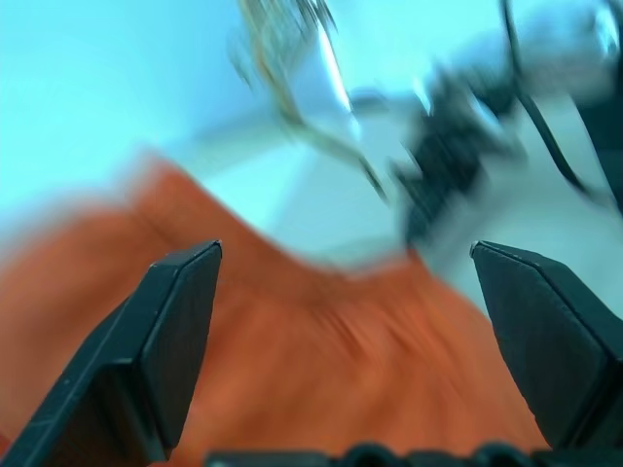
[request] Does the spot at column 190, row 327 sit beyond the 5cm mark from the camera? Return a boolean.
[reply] True
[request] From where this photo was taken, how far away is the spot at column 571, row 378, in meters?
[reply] ~0.066m.
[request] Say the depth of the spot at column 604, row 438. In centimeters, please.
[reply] ~6.3cm.
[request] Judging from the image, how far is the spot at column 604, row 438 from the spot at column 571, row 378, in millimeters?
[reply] ~9mm.
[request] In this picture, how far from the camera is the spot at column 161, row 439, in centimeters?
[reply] ~6.8cm.
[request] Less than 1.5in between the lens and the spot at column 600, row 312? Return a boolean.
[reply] False
